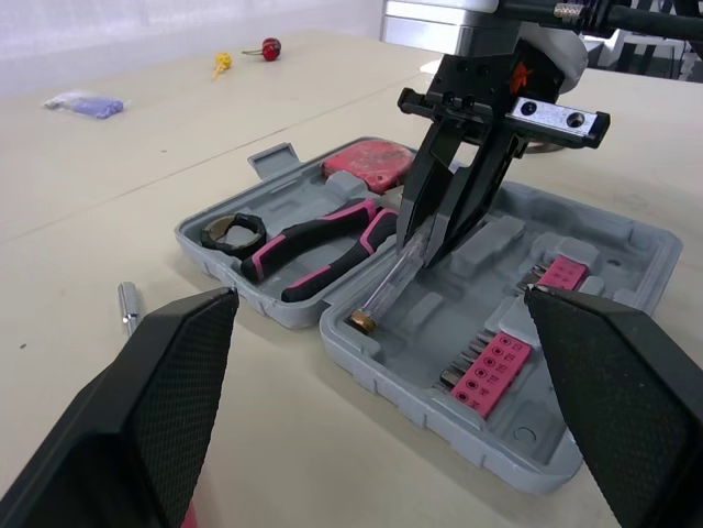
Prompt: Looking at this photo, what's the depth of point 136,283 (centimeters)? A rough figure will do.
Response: About 26 cm

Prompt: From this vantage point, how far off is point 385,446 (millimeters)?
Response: About 173 mm

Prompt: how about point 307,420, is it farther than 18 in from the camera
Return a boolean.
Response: False

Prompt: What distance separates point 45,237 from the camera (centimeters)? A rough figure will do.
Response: About 31 cm

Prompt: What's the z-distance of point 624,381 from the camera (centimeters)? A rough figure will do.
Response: About 7 cm

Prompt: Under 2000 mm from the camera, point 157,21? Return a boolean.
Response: True

